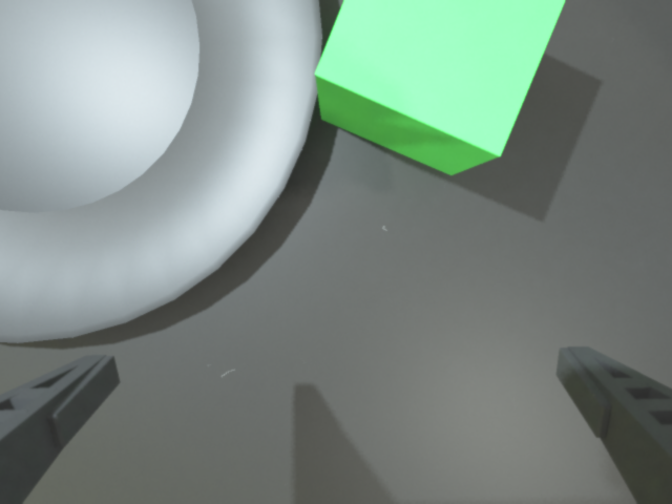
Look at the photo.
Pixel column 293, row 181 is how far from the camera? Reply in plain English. Roughly 19.9 centimetres.
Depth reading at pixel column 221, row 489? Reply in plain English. The camera is 20.9 centimetres from pixel column 221, row 489.
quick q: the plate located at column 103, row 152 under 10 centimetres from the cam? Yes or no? no
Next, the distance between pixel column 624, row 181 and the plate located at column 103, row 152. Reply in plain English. 22.3 centimetres
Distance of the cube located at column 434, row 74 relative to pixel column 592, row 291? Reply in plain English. Just about 13.0 centimetres.
